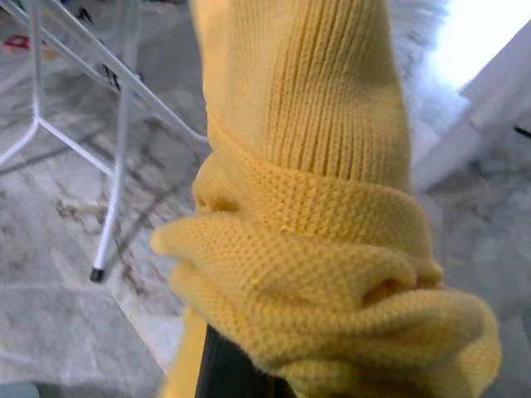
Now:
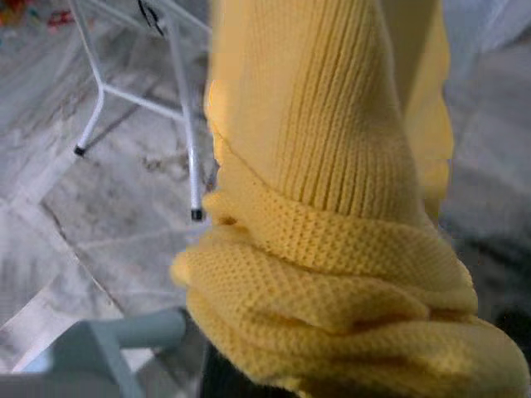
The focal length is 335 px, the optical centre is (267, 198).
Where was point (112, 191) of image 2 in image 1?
[8, 227]
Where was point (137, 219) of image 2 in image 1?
[26, 265]
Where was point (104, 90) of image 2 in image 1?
[39, 123]
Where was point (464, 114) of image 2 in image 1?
hidden
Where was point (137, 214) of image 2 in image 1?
[28, 259]
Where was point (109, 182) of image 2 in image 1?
[9, 216]
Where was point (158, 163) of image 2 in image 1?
[72, 210]
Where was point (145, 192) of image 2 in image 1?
[47, 237]
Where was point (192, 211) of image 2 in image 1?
[94, 269]
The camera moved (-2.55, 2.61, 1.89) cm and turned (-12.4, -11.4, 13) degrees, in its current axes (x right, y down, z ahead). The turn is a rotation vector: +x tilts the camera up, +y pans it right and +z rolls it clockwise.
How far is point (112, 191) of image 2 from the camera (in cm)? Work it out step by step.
Match in image 1: (8, 227)
Lens distortion: small
With the camera's turn undone = (8, 227) rotated by (12.4, 11.4, -13) degrees = (107, 199)
Disparity in y = 199 - 191 = 8 px, too small to triangulate
Depth ≈ 95.5 cm
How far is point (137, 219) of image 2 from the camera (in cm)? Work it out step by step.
Match in image 1: (26, 265)
Lens distortion: small
With the camera's turn undone = (26, 265) rotated by (12.4, 11.4, -13) degrees = (131, 227)
Disparity in y = 227 - 219 = 8 px, too small to triangulate
Depth ≈ 90.0 cm
